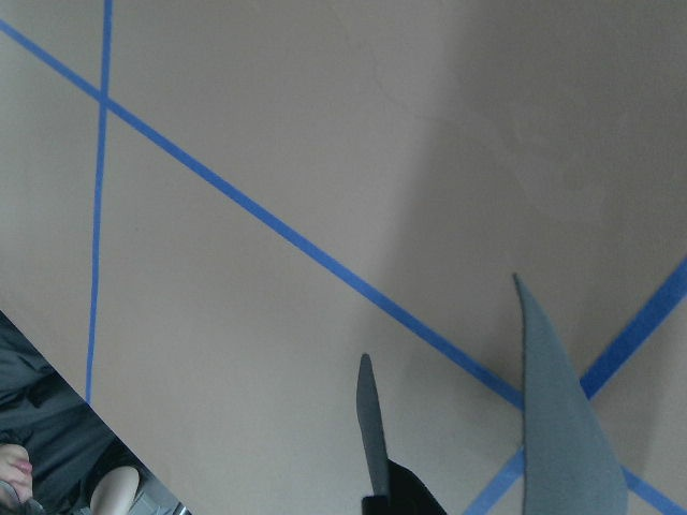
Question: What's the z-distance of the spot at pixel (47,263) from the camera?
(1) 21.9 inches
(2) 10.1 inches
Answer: (1)

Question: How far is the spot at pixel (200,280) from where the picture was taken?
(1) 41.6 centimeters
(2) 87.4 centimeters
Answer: (1)

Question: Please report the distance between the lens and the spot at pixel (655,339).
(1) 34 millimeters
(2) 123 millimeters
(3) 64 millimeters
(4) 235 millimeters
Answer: (4)

